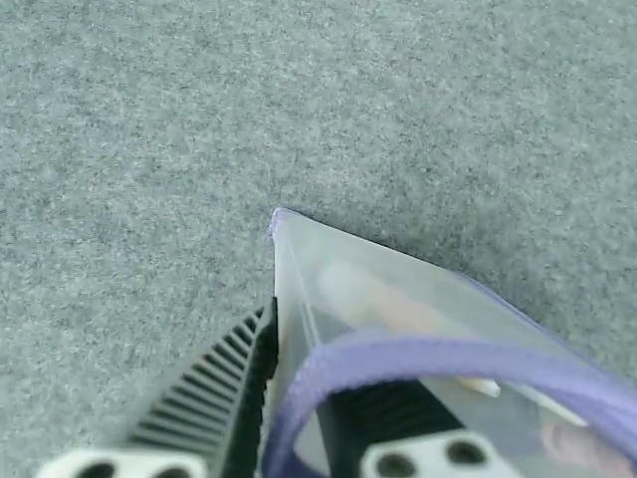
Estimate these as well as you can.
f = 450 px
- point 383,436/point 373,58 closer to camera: point 383,436
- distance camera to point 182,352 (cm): 26.6
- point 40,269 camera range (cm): 26.6
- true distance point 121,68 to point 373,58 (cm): 17.1
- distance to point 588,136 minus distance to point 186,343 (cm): 6.1
